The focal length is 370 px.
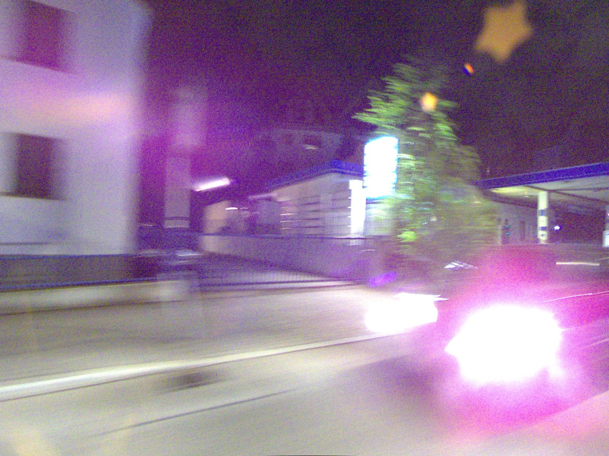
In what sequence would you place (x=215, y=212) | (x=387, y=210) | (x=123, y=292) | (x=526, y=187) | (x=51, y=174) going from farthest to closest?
(x=526, y=187), (x=215, y=212), (x=387, y=210), (x=51, y=174), (x=123, y=292)

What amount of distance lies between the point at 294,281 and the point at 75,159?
6194mm

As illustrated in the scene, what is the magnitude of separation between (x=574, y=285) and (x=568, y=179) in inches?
1076

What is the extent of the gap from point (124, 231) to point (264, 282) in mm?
3907

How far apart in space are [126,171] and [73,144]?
1.29 metres

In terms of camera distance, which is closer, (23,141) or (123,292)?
(123,292)

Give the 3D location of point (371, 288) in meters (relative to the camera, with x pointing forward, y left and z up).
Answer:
(9.34, -1.68, -1.47)

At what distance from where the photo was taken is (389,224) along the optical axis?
443 inches

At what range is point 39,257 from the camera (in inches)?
356

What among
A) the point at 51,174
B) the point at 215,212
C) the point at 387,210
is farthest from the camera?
the point at 215,212

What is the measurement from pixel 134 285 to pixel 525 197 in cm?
3835

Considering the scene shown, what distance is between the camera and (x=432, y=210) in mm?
10142

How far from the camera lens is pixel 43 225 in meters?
9.07

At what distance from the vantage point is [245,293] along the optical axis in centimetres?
843

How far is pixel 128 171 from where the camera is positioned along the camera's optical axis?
9.98m

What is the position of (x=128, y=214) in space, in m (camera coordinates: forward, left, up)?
(10.09, 4.69, 0.34)

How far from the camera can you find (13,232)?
8.81 m

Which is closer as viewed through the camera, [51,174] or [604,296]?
[604,296]

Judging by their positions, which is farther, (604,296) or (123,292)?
(123,292)

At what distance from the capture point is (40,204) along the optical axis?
29.7 ft

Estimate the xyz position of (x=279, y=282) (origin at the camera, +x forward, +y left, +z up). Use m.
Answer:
(9.61, 0.65, -1.35)

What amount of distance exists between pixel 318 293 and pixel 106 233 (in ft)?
18.8

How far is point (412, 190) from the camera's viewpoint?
9.19 m
